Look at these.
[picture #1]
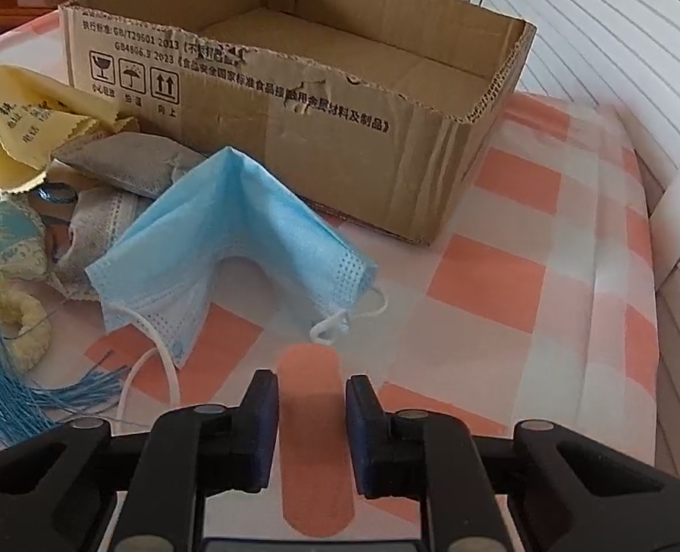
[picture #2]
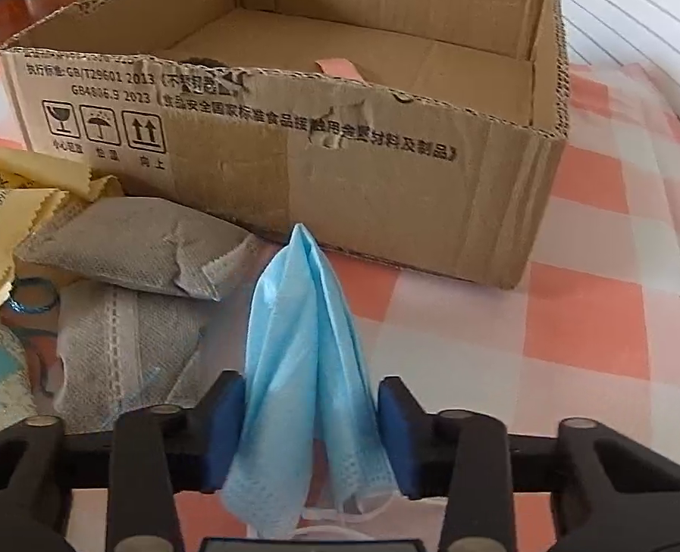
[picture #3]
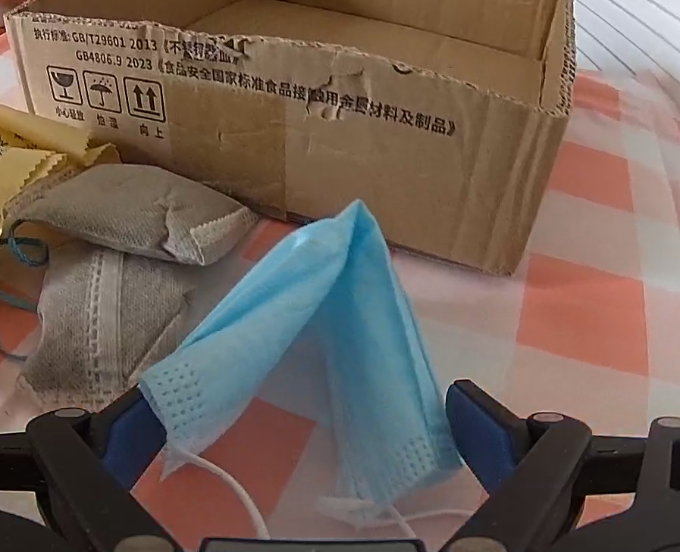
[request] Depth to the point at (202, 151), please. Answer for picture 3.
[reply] 231 millimetres.
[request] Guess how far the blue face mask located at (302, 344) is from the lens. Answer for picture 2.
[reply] 137 millimetres.
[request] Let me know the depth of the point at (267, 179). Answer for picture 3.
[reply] 229 millimetres.
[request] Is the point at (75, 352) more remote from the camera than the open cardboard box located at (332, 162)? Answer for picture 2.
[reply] No.
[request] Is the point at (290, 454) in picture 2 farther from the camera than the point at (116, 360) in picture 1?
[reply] No.
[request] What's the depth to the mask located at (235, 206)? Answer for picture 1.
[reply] 241 millimetres.
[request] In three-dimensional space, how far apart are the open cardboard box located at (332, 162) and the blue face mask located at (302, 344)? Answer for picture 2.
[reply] 93 millimetres.
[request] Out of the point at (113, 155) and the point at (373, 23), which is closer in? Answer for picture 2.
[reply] The point at (113, 155).
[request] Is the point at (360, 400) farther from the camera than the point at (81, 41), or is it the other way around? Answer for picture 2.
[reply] The point at (81, 41).
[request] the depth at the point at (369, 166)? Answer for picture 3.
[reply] 208 millimetres.
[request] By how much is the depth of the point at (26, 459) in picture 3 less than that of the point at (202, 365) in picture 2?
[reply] 124 millimetres.
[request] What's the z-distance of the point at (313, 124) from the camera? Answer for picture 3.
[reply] 203 millimetres.
